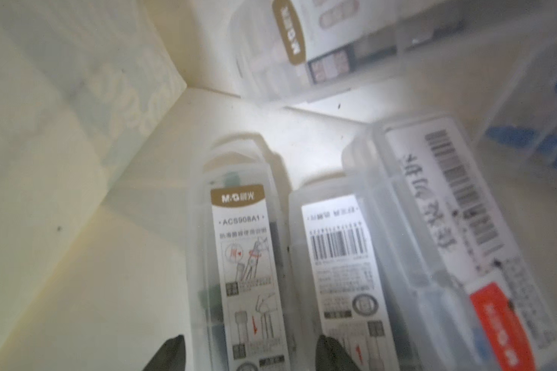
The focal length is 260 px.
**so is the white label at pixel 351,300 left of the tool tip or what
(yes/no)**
No

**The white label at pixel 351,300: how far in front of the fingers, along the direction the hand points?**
Approximately 1.0 cm

